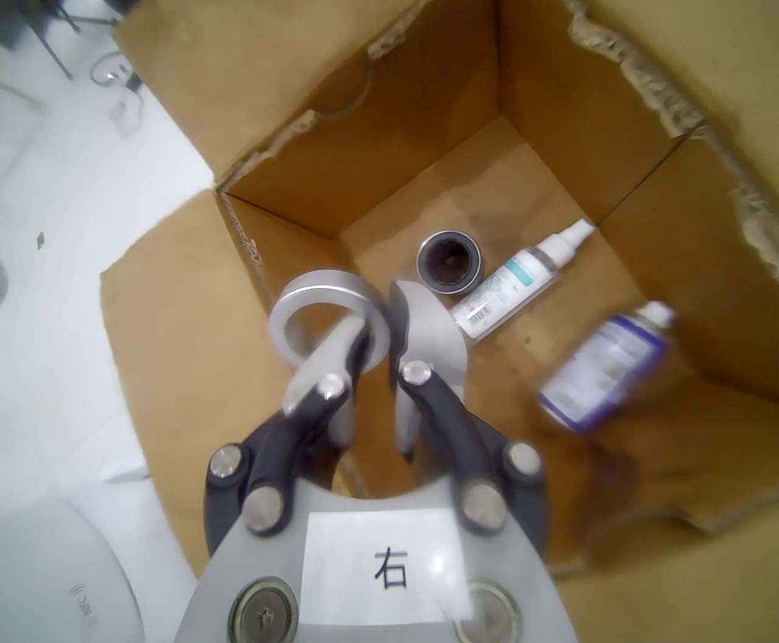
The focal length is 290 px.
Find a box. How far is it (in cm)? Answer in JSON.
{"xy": [577, 122], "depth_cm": 18.2}
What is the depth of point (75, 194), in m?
1.912
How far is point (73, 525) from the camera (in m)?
0.261
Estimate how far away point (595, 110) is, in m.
0.159
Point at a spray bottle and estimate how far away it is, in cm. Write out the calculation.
Position in the image: (514, 282)
Edge pixels: (511, 257), (540, 294)
Size in pixels = sqrt((540 - 511)^2 + (294 - 257)^2) = 47 px
Actual size: about 3.9 cm
Distance from the camera = focal length * actual size / size in pixels = 290 * 3.9 / 47 = 24.1 cm
